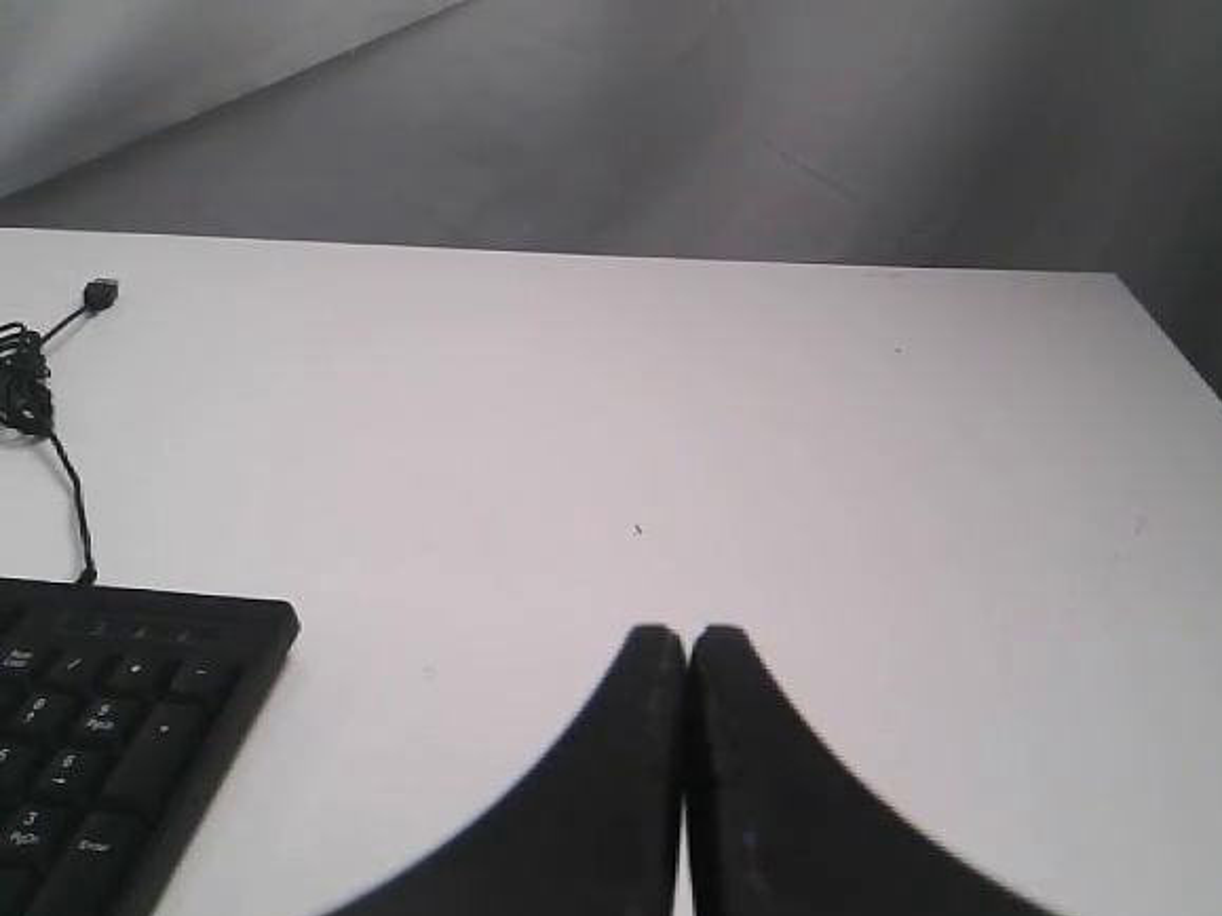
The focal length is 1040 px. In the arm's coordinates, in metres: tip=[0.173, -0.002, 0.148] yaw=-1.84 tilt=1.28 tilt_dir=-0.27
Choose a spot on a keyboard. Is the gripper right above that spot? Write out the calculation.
Keyboard: pixel (106, 739)
Going straight down, the gripper lands: below the picture
Offset right in the picture ≈ -0.159 m
Offset up in the picture ≈ 0.118 m
Picture right, in the arm's axes = (cos(yaw), sin(yaw)) = (cos(-1.84), sin(-1.84)) = (-0.266, -0.964)
Picture up, in the arm's axes = (-sin(yaw), cos(yaw)) = (0.964, -0.266)
Move = offset right × picture right + offset up × picture up = -0.159 × (-0.266, -0.964) + 0.118 × (0.964, -0.266) = (0.156, 0.122) m
Target = tip + move = (0.173, -0.002) + (0.156, 0.122) = (0.329, 0.120) m
Distance to move = √(0.156² + 0.122²) = 0.198 m
Lined up (within 0.02 m)? 0.198 ≥ 0.02, so no
